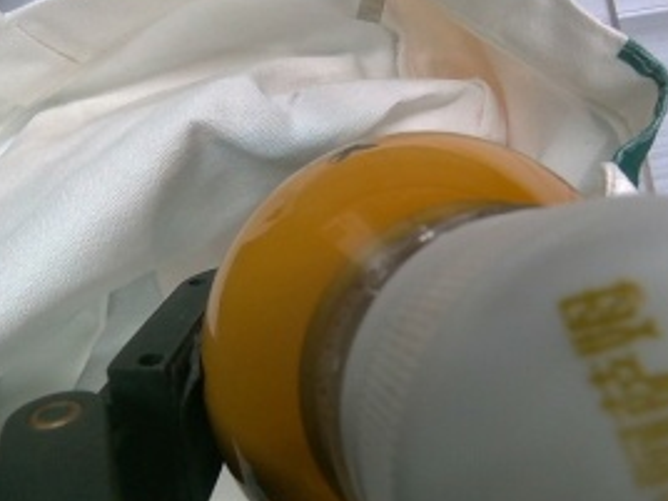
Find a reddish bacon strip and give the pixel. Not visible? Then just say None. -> None
The spot at (x=412, y=73) is how far from the camera? -> Its depth is about 20.6 cm.
From the camera, how far is the jar at (x=290, y=315)? Not visible? Then just say None. -> Approximately 8.1 cm.
how far away is the spot at (x=23, y=61) from the spot at (x=230, y=390) -> Somewhere around 14.0 cm.
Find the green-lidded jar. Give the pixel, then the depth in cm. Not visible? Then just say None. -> None
